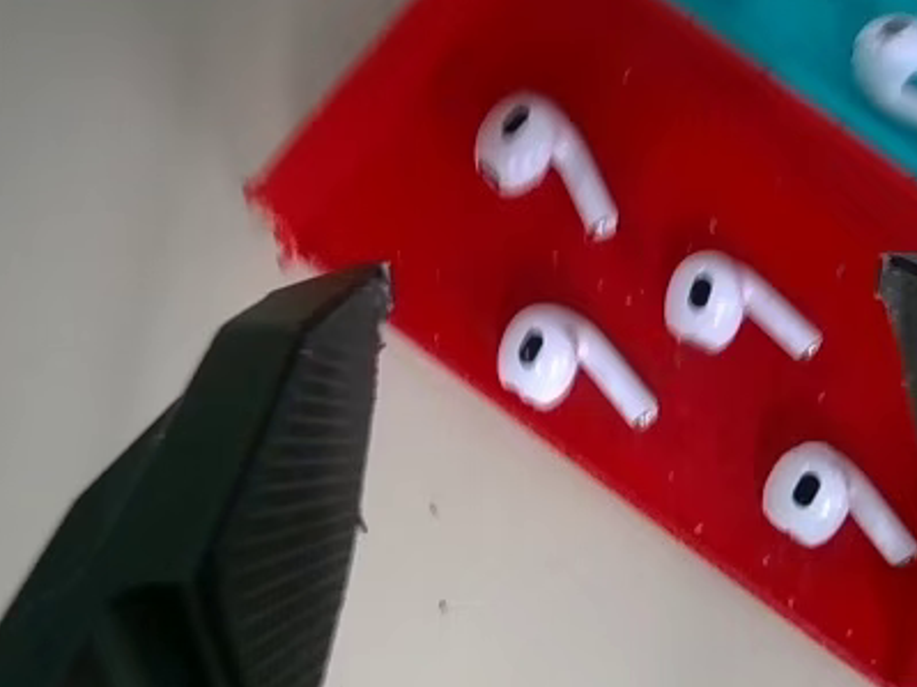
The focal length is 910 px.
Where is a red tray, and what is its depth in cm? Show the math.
Position in the image: (426, 134)
Edges: (610, 484), (858, 147)
Size in pixels = √((858 - 610)² + (484 - 147)²) = 418 px
Actual size ≈ 8.0 cm
Distance from the camera = focal length × actual size / size in pixels = 910 × 8.0 / 418 = 17.4 cm
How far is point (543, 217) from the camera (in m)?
0.185
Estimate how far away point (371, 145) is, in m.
0.182
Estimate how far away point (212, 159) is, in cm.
18.7
